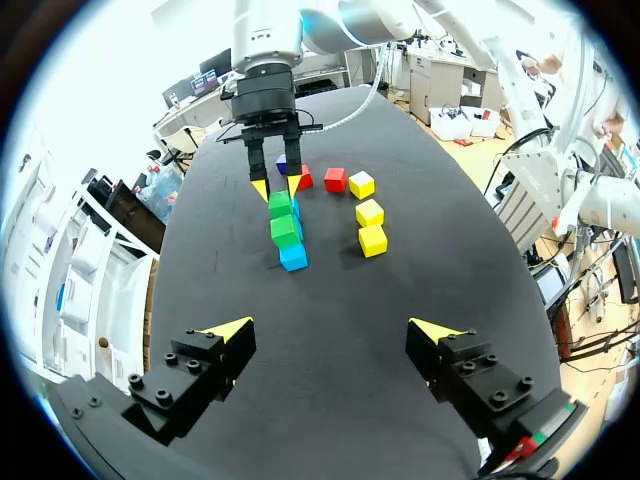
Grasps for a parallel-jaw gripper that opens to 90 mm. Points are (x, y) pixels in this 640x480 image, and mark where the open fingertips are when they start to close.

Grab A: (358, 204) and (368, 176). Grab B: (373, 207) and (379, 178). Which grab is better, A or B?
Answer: A

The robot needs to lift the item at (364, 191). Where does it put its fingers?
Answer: [[347, 194], [376, 185]]

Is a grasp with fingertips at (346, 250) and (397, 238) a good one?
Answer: Yes

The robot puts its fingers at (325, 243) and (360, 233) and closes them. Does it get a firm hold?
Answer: No

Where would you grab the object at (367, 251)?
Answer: [[354, 250], [390, 239]]

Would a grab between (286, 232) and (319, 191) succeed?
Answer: No

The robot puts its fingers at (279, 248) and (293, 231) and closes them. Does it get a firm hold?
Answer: No

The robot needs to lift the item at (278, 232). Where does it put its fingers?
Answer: [[273, 249], [308, 239]]

